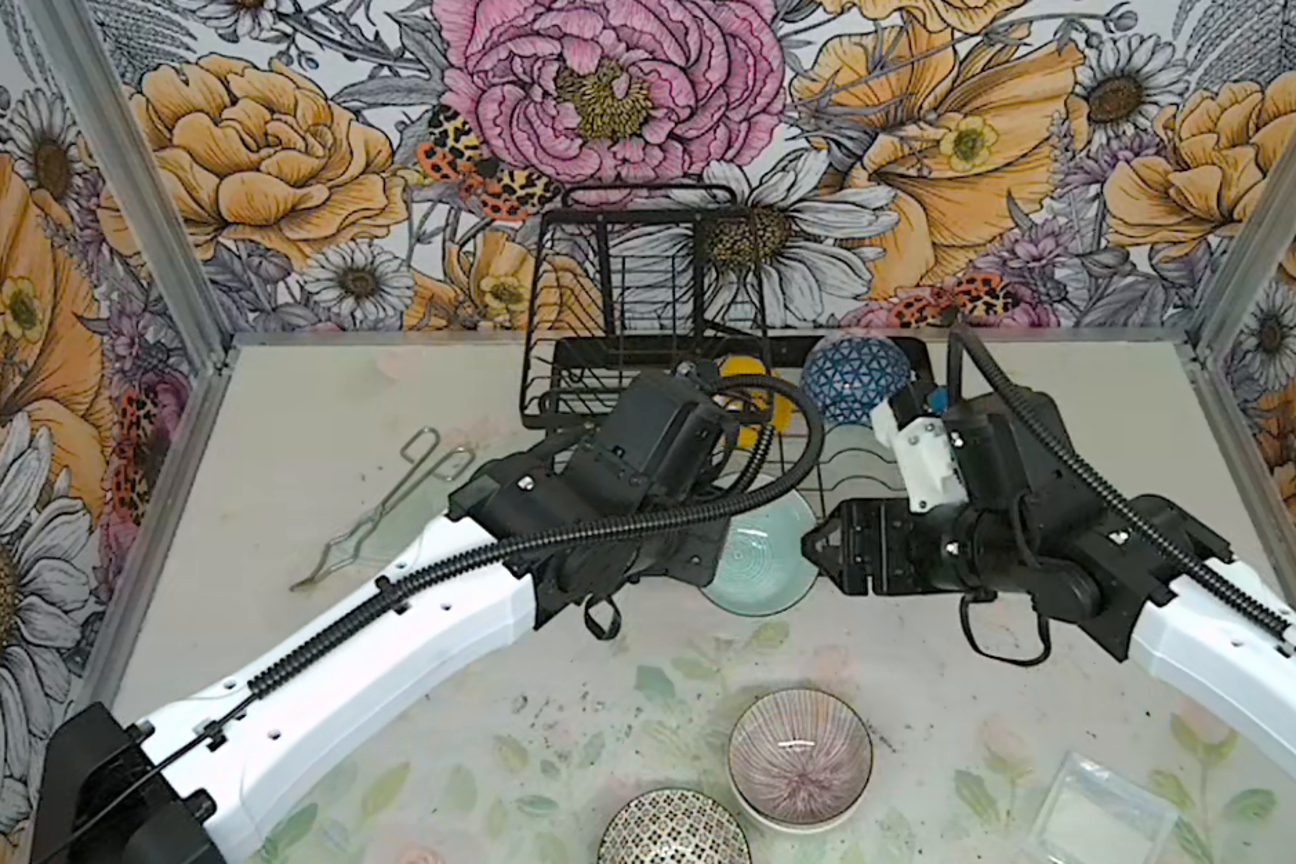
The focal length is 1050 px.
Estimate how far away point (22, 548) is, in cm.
91.9
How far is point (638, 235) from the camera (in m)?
1.165
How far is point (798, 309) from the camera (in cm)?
126.1
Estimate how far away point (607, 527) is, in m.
0.555
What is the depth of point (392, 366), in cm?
123.3
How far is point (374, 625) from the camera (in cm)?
48.6
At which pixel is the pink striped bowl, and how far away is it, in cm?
(803, 758), 87.7 cm
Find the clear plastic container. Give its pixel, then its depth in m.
(1099, 832), 0.874 m
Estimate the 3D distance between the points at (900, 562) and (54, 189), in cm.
83.1
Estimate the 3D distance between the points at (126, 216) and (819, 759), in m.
0.878
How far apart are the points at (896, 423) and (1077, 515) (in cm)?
16.0
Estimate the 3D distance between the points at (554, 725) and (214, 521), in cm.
41.9
